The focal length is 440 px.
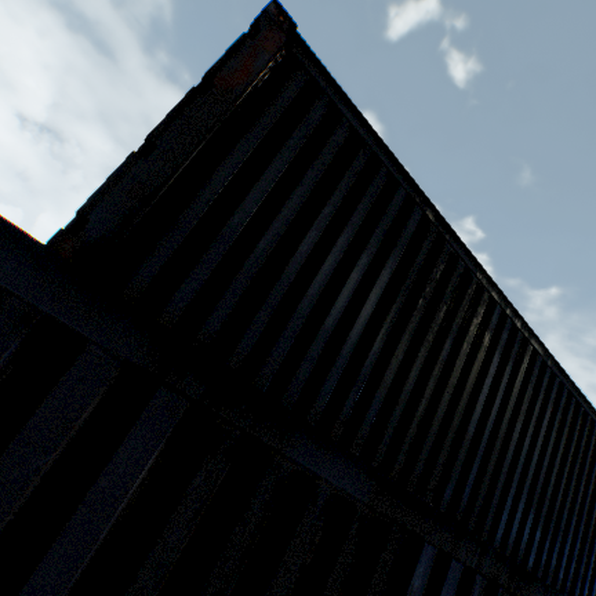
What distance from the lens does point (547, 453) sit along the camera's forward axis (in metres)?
5.81

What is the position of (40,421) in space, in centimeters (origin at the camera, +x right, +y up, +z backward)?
(-83, -41, -153)

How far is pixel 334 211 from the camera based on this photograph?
408 centimetres

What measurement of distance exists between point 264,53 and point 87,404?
10.6ft

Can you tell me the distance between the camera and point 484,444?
506cm

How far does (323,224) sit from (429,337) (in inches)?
68.9

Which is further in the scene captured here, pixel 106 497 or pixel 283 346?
pixel 283 346

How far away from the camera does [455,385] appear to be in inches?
192

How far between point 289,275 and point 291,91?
1605mm

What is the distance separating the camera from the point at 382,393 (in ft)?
13.9

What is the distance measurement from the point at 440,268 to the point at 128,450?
3976 mm

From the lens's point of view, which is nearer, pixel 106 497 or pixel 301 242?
pixel 106 497

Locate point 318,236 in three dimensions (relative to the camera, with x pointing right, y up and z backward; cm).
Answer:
(20, 55, -396)

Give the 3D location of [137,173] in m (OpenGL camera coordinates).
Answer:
(-1.06, 0.84, -3.13)

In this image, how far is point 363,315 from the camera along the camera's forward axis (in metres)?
4.18

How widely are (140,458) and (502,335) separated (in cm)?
492

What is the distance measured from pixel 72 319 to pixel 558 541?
7.03 meters

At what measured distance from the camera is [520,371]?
5573 millimetres

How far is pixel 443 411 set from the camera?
4703 millimetres

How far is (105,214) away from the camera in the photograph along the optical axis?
3.01 meters
